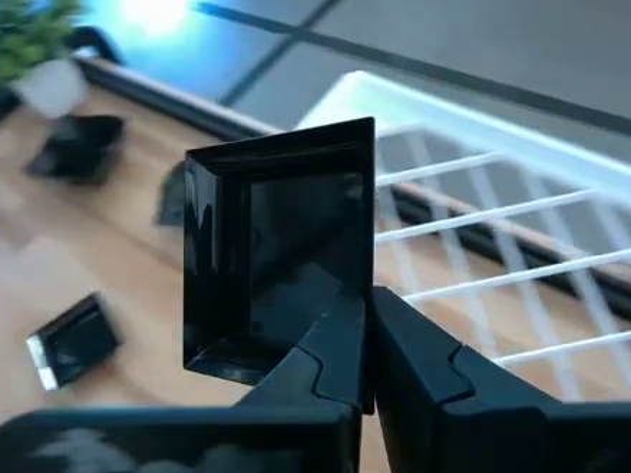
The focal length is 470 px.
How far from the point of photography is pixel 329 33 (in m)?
2.009

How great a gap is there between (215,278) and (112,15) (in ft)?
9.219

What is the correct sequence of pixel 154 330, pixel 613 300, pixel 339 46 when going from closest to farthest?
pixel 613 300
pixel 154 330
pixel 339 46

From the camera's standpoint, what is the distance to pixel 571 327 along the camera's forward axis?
0.334 meters

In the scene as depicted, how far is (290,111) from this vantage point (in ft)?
5.845

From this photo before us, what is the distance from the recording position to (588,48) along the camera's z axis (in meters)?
1.711

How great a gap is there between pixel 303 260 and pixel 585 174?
6.56 inches

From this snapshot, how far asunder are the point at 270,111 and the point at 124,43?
3.321 ft

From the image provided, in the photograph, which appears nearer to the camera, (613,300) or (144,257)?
(613,300)

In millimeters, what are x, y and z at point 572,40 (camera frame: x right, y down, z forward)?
(988, -751, 1744)

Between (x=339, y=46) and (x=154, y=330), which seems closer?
(x=154, y=330)

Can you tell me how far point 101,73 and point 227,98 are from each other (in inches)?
53.81

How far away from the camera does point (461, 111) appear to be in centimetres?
25.6

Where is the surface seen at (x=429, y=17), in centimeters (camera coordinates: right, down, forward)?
(48.4, -92.7, 195.3)

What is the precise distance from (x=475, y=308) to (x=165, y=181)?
11.80 inches

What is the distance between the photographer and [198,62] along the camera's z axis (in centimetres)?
207.2

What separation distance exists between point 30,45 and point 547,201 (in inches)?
19.88

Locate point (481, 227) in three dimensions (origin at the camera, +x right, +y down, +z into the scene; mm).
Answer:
(137, -8, 381)

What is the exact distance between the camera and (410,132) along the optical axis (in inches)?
10.54

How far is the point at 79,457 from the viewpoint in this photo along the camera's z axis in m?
0.035

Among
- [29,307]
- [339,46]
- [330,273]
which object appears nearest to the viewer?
[330,273]

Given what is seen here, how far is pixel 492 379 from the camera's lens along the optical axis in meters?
0.064

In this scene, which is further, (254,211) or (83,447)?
(254,211)
